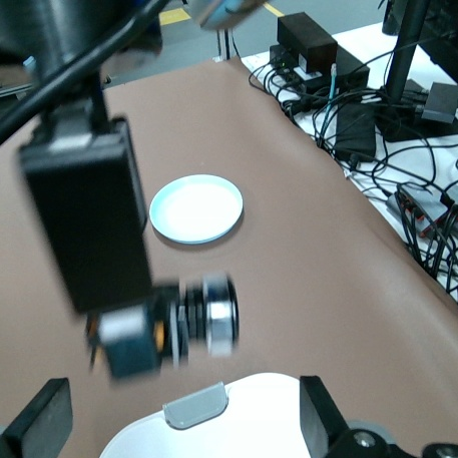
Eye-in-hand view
Estimate how far the box at (x=218, y=445) sits to the left or right of the gripper tips.
=> 20 mm to the right
Looking down the gripper's axis, how far ahead of the tips is the box at (x=218, y=445)?
=> approximately 182 mm
